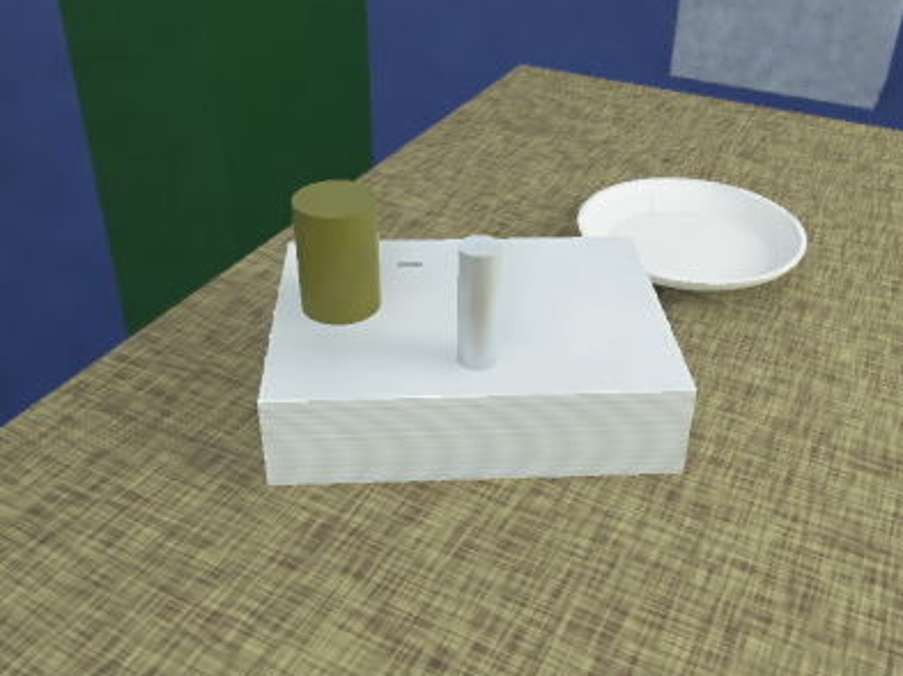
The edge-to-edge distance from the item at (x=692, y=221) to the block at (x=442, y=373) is 1.3cm.
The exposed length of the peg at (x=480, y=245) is 5.6cm.
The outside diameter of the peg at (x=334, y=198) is 3.8cm.
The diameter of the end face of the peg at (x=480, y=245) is 1.8cm.
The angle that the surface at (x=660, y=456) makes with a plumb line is 0°.
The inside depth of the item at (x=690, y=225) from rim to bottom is 1.4cm.
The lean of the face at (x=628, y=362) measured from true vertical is 90°.
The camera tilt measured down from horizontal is 34°.
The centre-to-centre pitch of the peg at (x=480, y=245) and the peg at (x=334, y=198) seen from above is 7.8cm.
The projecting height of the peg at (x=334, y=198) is 5.5cm.
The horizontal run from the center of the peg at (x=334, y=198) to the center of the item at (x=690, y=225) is 23.9cm.
